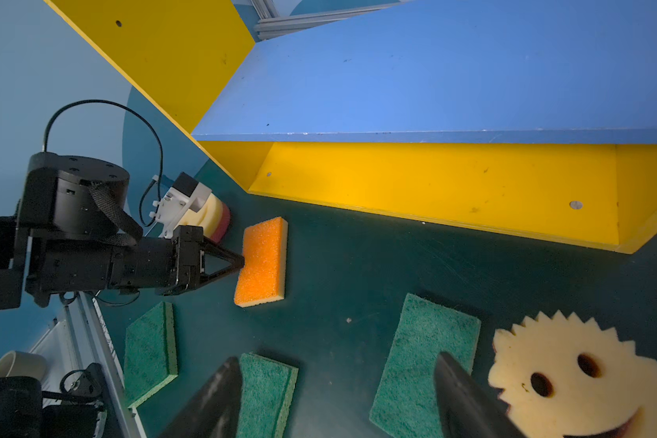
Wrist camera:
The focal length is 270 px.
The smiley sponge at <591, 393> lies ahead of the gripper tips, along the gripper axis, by 5 cm.
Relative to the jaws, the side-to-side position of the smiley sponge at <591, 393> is 18 cm right.
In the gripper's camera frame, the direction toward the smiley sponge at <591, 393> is down.
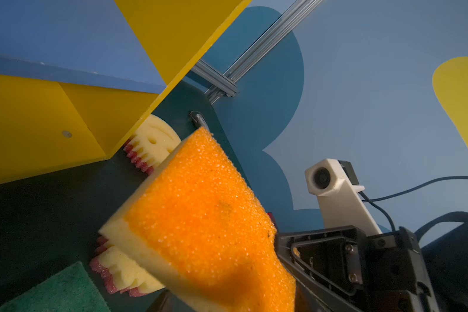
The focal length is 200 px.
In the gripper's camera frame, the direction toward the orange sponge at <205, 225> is up.
